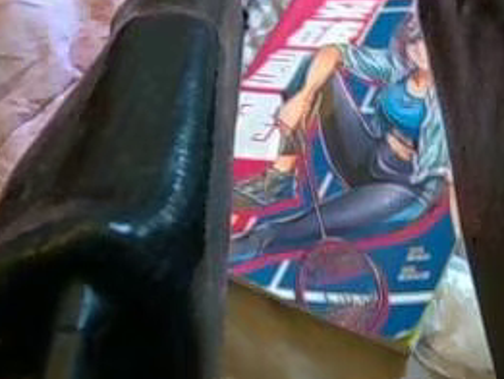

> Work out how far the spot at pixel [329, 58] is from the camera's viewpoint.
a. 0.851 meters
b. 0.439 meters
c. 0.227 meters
b
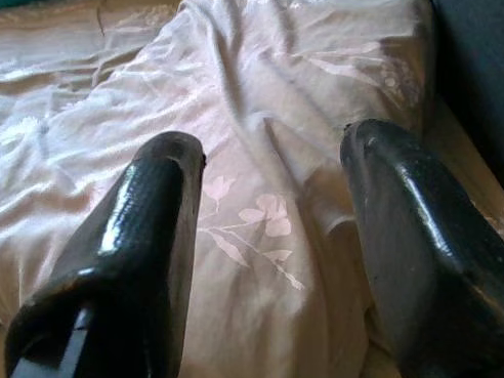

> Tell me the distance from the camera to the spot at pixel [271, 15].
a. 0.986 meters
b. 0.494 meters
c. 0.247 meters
b
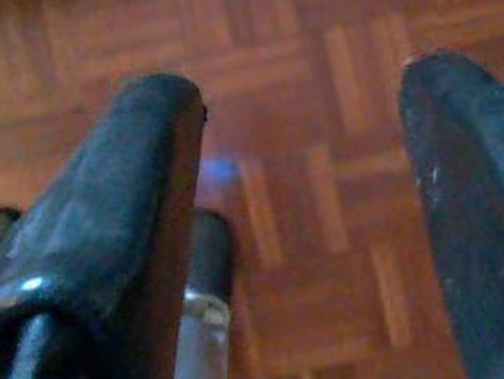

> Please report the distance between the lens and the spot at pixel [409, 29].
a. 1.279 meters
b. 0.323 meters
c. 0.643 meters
c
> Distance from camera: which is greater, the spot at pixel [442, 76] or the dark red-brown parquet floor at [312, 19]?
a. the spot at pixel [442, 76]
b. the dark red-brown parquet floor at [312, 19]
b
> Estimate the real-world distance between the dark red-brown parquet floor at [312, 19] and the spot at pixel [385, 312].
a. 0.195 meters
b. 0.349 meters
b
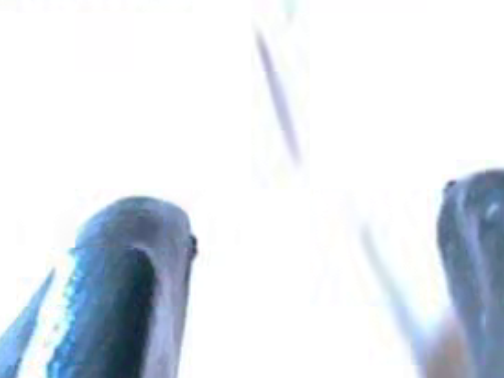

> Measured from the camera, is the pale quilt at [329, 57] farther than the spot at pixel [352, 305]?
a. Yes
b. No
a
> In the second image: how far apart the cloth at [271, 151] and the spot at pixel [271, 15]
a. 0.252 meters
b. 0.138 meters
a
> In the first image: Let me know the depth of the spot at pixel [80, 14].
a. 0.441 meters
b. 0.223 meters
a
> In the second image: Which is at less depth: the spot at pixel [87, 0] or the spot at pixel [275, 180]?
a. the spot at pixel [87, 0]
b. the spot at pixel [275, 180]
b
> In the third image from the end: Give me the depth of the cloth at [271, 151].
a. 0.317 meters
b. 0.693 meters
a
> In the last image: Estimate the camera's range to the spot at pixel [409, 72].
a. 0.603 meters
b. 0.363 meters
b
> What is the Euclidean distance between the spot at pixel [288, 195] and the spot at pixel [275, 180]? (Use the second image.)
0.018 meters.
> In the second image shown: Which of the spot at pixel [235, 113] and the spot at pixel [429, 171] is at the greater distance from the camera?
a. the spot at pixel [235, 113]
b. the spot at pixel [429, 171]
a
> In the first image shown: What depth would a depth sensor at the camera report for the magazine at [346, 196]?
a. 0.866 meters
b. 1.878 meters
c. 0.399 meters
c
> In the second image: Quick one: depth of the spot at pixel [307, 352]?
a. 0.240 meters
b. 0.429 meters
a
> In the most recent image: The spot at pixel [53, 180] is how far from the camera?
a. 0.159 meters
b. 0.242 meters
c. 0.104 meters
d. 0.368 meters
d
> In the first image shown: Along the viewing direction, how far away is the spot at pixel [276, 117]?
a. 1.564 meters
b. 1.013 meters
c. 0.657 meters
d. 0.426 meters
d
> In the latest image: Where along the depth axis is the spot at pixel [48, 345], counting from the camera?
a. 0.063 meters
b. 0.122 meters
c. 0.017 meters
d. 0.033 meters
a
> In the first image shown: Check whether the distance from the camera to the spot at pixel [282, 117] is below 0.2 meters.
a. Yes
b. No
b
